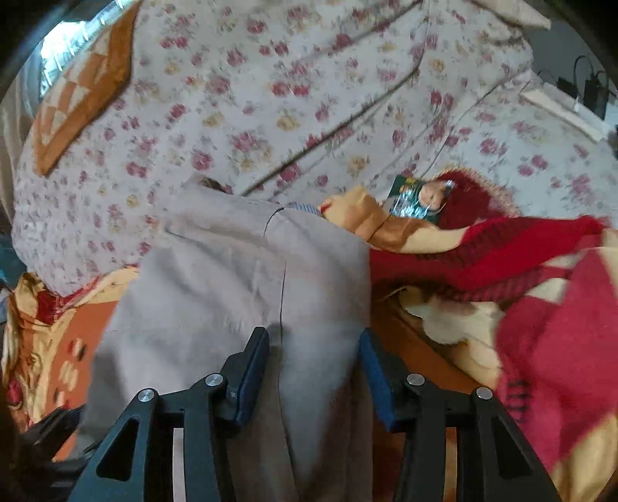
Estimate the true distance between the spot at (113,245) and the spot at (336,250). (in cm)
roughly 40.4 centimetres
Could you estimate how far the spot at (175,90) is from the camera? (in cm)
roughly 23.0 centimetres
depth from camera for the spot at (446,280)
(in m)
roughly 0.167 metres
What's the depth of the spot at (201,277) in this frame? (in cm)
roughly 15.5 centimetres
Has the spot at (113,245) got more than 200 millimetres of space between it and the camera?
yes
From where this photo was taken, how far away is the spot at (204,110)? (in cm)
roughly 24.6 centimetres
